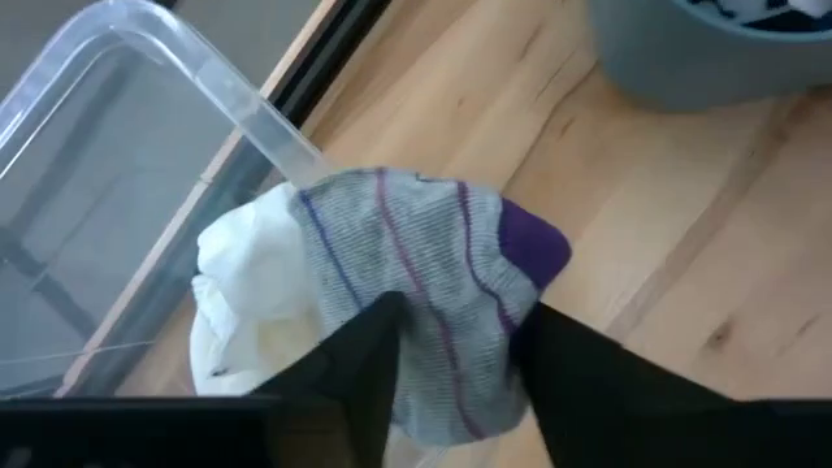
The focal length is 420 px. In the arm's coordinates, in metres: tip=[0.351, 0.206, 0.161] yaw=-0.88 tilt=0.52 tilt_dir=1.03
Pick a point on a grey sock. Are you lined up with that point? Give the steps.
Grey sock: pixel (416, 286)
Where the gripper would land: (458, 310)
Offset right in the picture: about -0.010 m
Offset up in the picture: about 0.005 m
Picture right, in the arm's axes = (cos(yaw), sin(yaw)) = (cos(-0.88), sin(-0.88)) = (0.637, -0.771)
Picture up, in the arm's axes = (-sin(yaw), cos(yaw)) = (0.771, 0.637)
Move = offset right * picture right + offset up * picture up = -0.010 * (0.637, -0.771) + 0.005 * (0.771, 0.637) = (-0.003, 0.011) m
New position = tip + move = (0.351, 0.206) + (-0.003, 0.011) = (0.348, 0.217) m
Length of the move = sqrt((-0.003)^2 + 0.011^2) = 0.011 m
Lined up (within 0.02 m)? 0.011 < 0.02, so yes
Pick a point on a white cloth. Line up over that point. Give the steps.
White cloth: pixel (254, 293)
Where the gripper would land: (458, 310)
Offset right in the picture: about -0.106 m
Offset up in the picture: about 0.005 m
Picture right, in the arm's axes = (cos(yaw), sin(yaw)) = (cos(-0.88), sin(-0.88)) = (0.637, -0.771)
Picture up, in the arm's axes = (-sin(yaw), cos(yaw)) = (0.771, 0.637)
Move = offset right * picture right + offset up * picture up = -0.106 * (0.637, -0.771) + 0.005 * (0.771, 0.637) = (-0.064, 0.085) m
New position = tip + move = (0.351, 0.206) + (-0.064, 0.085) = (0.287, 0.291) m
Length of the move = sqrt((-0.064)^2 + 0.085^2) = 0.106 m
Lined up to begin with (within 0.02 m)? 0.106 >= 0.02, so no
